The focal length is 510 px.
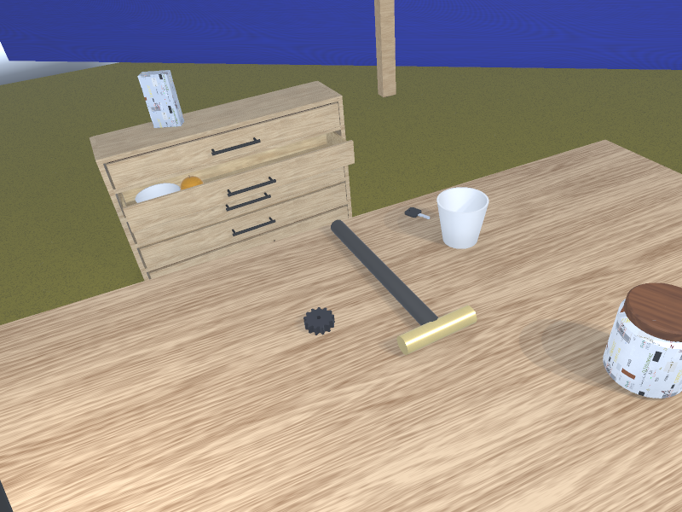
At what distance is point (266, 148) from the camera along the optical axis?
173.8 cm

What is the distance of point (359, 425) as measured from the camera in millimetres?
591

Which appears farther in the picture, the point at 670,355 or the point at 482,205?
the point at 482,205

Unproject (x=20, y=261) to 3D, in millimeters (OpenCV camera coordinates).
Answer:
(-1296, 22, 2073)

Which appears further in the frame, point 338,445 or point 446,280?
point 446,280

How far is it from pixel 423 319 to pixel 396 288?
2.76 inches

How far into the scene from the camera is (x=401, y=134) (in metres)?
2.741

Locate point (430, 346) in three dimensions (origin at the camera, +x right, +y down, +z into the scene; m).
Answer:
(0.118, 0.119, 0.679)

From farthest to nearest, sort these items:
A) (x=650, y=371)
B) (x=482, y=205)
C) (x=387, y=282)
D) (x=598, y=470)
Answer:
(x=482, y=205) → (x=387, y=282) → (x=650, y=371) → (x=598, y=470)

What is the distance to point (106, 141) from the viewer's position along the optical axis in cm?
161.7

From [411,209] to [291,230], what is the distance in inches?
41.36

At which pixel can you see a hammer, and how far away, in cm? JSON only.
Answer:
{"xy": [406, 298], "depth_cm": 72.3}

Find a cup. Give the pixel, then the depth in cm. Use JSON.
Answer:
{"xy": [461, 224], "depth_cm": 80.2}

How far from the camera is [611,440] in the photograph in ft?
1.804

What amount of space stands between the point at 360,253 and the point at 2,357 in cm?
54.2

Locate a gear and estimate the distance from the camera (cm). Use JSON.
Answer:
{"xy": [319, 321], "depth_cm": 71.5}

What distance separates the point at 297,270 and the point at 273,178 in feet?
2.982

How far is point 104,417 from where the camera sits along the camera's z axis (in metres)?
0.630

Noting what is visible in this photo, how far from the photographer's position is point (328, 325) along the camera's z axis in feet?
2.322

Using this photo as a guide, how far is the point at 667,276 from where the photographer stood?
748mm
